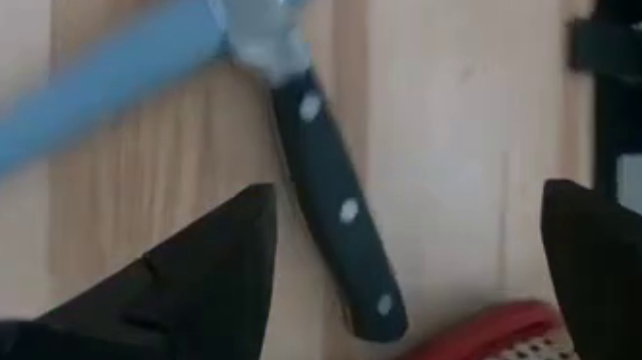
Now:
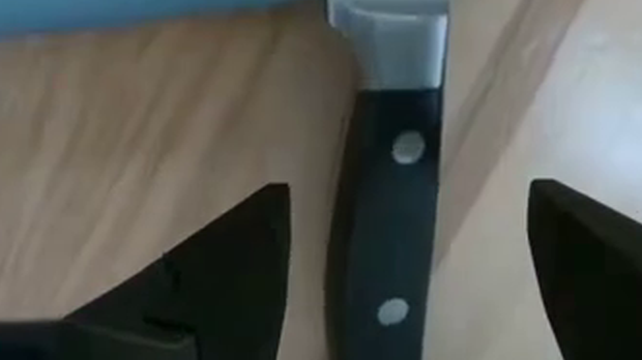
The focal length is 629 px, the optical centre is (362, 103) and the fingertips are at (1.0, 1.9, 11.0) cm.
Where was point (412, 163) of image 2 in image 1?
[320, 111]
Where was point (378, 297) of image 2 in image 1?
[340, 200]
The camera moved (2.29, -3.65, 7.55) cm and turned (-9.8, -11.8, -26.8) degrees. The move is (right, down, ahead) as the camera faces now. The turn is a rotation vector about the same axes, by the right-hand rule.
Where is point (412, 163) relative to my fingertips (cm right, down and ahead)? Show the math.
Same point in image 1: (320, 111)
Lens distortion: small
Without the rotation = (320, 111) rotated by (9.8, 11.8, 26.8) degrees = (472, 16)
Shift in y = 16 - 163 = -147 px
Pixels from centre = 16 - 103 = -87 px
Depth = (focal length * move down - pixels from centre * move ahead) / shift = (629 * (-3.65) - (-87) * 7.55) / (-147) = (-2295.85 - (-656.85)) / (-147) = -1639 / (-147) = 11.1 cm
Right of the camera = (x - centre x) * depth / focal length = (412 - 362) * 11.1 / 629 = 0.9 cm
Down from the camera = (y - centre y) * depth / focal length = (163 - 103) * 11.1 / 629 = 1.1 cm
Offset = (right, down, depth) - fingertips = (0.9, 1.1, 11.1) - (1.0, 1.9, 11.0) = (-0.1, -0.8, 0.1) cm
Between the fingers? maybe
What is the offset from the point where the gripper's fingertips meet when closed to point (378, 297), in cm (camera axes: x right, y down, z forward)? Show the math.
Same point in image 1: (340, 200)
Lens distortion: small
Without the rotation = (340, 200) rotated by (9.8, 11.8, 26.8) degrees = (449, 105)
Shift in y = 105 - 297 = -192 px
Pixels from centre = 105 - 103 = 2 px
Depth = (focal length * move down - pixels from centre * move ahead) / shift = (629 * (-3.65) - 2 * 7.55) / (-192) = (-2295.85 - 15.1) / (-192) = -2310.95 / (-192) = 12.0 cm
Right of the camera = (x - centre x) * depth / focal length = (378 - 362) * 12.0 / 629 = 0.3 cm
Down from the camera = (y - centre y) * depth / focal length = (297 - 103) * 12.0 / 629 = 3.7 cm
Offset = (right, down, depth) - fingertips = (0.3, 3.7, 12.0) - (1.0, 1.9, 11.0) = (-0.7, 1.8, 1.0) cm
Between the fingers? no
